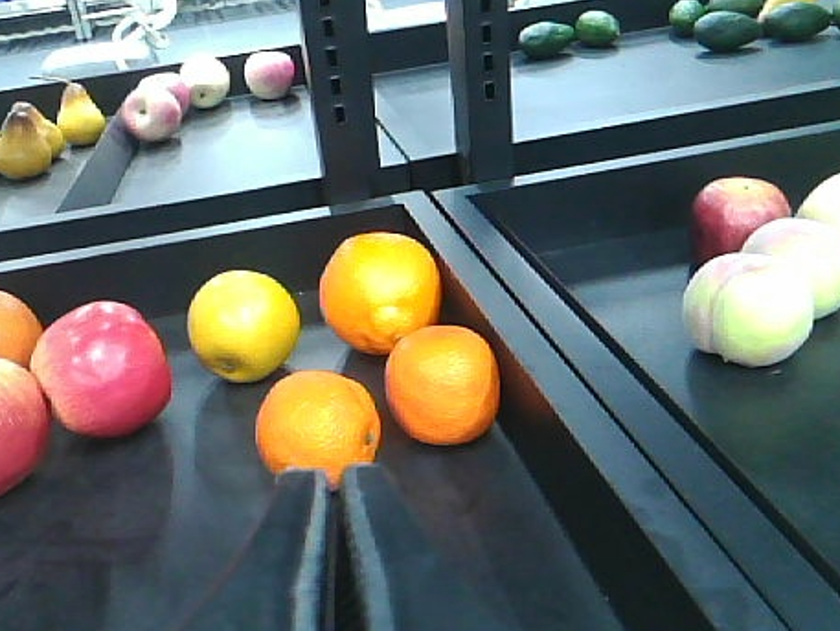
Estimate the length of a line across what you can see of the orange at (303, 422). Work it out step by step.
True size ~ 7.4 cm
Edge pixels: (260, 411), (379, 442)
Size in pixels = sqrt((379 - 260)**2 + (442 - 411)**2) = 123 px
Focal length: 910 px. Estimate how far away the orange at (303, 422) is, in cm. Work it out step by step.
Distance from the camera = focal length * true size / size in pixels = 910 * 7.4 / 123 = 54.7 cm
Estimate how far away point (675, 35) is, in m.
1.545
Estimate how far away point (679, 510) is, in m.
0.406
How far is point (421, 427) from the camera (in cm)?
56.4
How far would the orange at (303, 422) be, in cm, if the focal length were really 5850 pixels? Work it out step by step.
Distance from the camera = focal length * true size / size in pixels = 5850 * 7.4 / 123 = 352.0 cm
